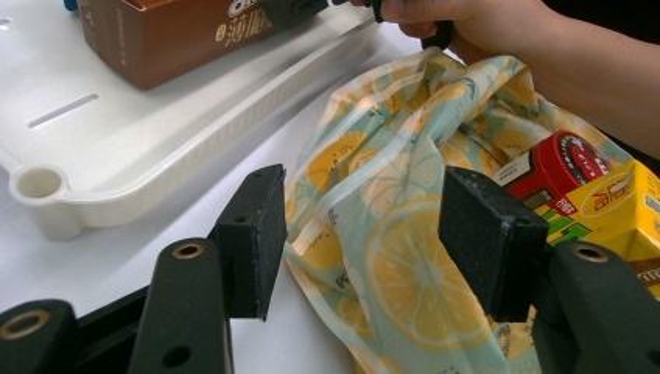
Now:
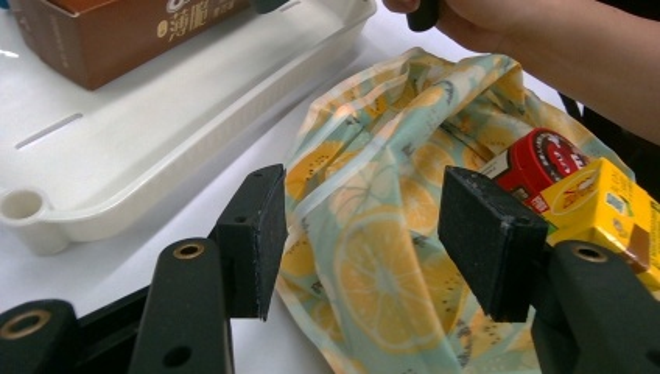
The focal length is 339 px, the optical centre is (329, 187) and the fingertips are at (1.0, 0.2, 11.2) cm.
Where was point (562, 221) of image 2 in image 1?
[595, 223]
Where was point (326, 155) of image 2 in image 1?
[349, 145]
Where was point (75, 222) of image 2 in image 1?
[93, 204]
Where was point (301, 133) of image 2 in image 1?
[321, 123]
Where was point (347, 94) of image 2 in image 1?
[366, 87]
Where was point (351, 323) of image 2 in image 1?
[383, 318]
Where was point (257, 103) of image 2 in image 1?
[279, 92]
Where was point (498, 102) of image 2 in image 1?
[508, 107]
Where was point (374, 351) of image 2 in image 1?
[410, 348]
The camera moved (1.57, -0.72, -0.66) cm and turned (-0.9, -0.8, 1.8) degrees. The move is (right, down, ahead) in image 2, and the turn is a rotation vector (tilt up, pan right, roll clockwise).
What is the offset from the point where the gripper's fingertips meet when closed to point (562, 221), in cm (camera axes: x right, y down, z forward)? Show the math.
Same point in image 1: (595, 223)
Lens distortion: small
Corrected for the turn = (595, 223) rotated by (0.9, 0.8, -1.8) degrees = (603, 209)
Parallax in x = 603 - 562 = 41 px
Pixels from centre = 603 - 329 = 274 px
Depth = (focal length * move right - pixels from centre * move ahead) / parallax = (339 * 1.57 - 274 * (-0.66)) / 41 = (532.23 - (-180.84)) / 41 = 713.07 / 41 = 17.4 cm
Right of the camera ≈ 12.1 cm
Down from the camera ≈ 1.8 cm
Offset = (right, down, depth) - fingertips = (12.1, 1.8, 17.4) - (1.0, 0.2, 11.2) = (11.1, 1.6, 6.2) cm
Between the fingers? no
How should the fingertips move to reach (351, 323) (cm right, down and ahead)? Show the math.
Same point in image 1: (383, 318)
Lens distortion: small
Corrected for the turn = (383, 318) rotated by (0.9, 0.8, -1.8) degrees = (392, 310)
Parallax in x = 392 - 351 = 41 px
Pixels from centre = 392 - 329 = 63 px
Depth = (focal length * move right - pixels from centre * move ahead) / parallax = (339 * 1.57 - 63 * (-0.66)) / 41 = (532.23 - (-41.58)) / 41 = 573.81 / 41 = 14.0 cm
Right of the camera = (x - centre x) * depth / focal length = (351 - 329) * 14.0 / 339 = 0.9 cm
Down from the camera = (y - centre y) * depth / focal length = (323 - 187) * 14.0 / 339 = 5.6 cm
Offset = (right, down, depth) - fingertips = (0.9, 5.6, 14.0) - (1.0, 0.2, 11.2) = (-0.1, 5.4, 2.8) cm
Between the fingers? no
